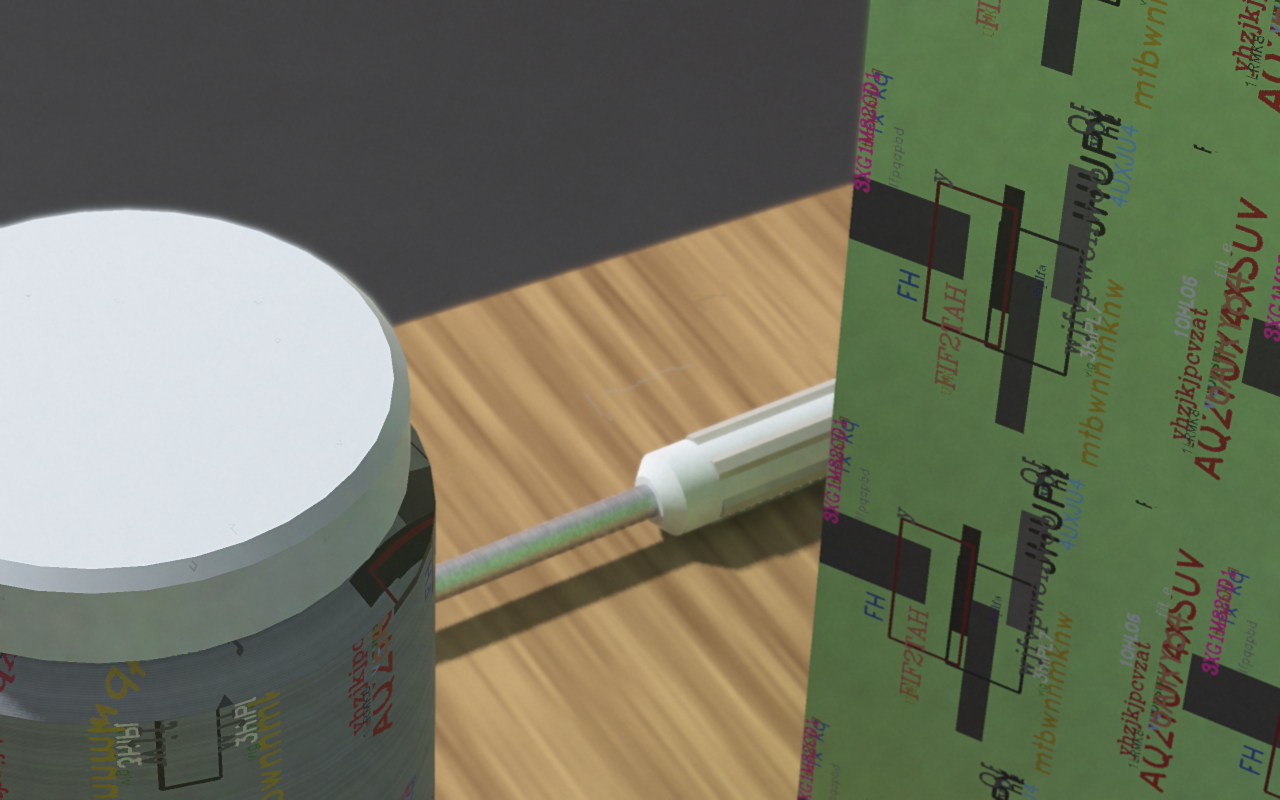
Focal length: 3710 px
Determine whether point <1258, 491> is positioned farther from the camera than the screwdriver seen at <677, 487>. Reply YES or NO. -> NO.
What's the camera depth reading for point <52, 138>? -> 1910 millimeters.
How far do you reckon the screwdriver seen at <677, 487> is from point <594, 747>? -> 52 millimeters.
